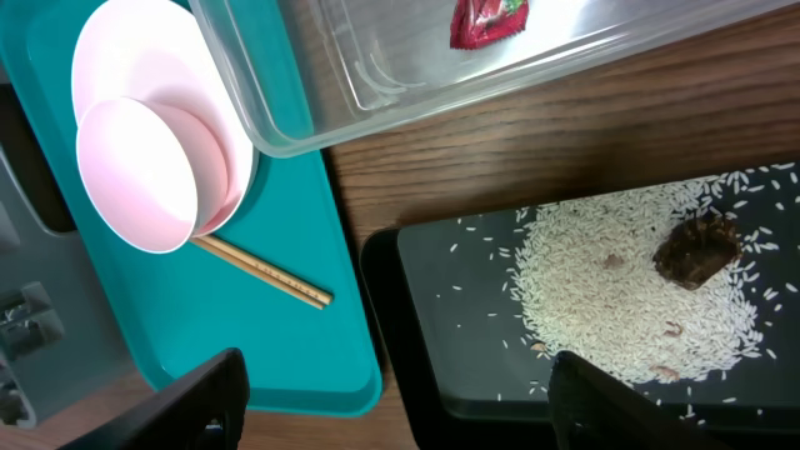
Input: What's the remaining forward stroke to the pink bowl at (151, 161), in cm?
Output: Around 26.7 centimetres
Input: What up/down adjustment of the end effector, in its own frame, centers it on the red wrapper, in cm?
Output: Up: 8.1 centimetres
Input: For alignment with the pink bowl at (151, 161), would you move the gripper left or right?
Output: Left
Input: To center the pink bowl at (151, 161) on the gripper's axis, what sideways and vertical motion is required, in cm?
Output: Left: 21.4 centimetres, down: 2.5 centimetres
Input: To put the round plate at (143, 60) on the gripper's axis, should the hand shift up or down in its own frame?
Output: Up
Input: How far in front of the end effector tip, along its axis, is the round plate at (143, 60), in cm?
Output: Around 27.1 centimetres
